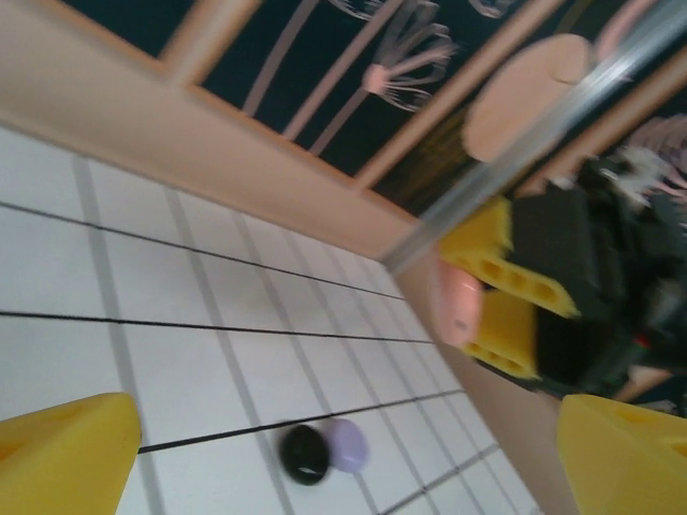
### Which one is closer up, the surface at (423, 81) or the surface at (275, 485)?
the surface at (275, 485)

### Figure out whether the surface at (146, 432) or the surface at (600, 147) is nearer the camera.
the surface at (146, 432)

### Which has the larger depth value, the surface at (573, 227) or the surface at (349, 278)?
the surface at (349, 278)

### depth from camera for the surface at (347, 378)
49.7 centimetres

